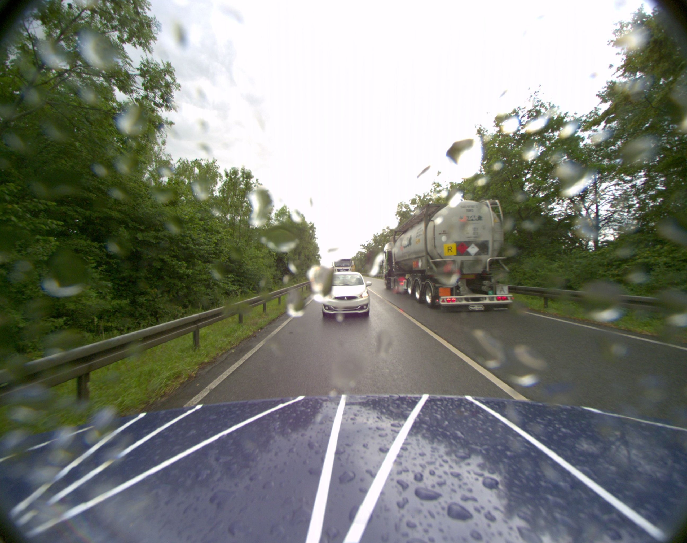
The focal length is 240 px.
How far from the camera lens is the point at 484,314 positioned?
22.5ft

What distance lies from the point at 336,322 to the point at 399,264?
23.2 ft

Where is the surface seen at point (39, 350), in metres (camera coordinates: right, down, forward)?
(-5.80, 1.46, 4.59)

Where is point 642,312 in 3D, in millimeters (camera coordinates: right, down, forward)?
(6722, 864, 5451)

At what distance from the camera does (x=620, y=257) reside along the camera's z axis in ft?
27.7

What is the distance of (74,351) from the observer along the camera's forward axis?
19.4 feet

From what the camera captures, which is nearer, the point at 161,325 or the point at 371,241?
the point at 161,325

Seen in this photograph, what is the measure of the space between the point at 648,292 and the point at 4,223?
1604 centimetres

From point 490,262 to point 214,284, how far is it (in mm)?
11609

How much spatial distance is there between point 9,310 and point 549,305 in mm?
13647

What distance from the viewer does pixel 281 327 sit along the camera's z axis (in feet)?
23.6

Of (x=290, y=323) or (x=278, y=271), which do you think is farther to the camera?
(x=278, y=271)

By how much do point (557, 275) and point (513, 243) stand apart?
4.67 metres

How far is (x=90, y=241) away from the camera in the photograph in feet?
25.0

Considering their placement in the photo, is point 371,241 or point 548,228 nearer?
point 548,228

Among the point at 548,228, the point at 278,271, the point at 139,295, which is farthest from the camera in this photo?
the point at 278,271

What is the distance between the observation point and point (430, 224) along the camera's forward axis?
882 cm

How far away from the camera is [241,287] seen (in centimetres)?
1482

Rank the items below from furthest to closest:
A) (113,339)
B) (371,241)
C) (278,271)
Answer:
1. (371,241)
2. (278,271)
3. (113,339)

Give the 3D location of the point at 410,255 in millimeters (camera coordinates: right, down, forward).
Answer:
(3095, -873, 11274)

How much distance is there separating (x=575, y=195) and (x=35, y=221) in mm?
24287

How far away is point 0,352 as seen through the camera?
4179mm

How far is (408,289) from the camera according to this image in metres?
13.0
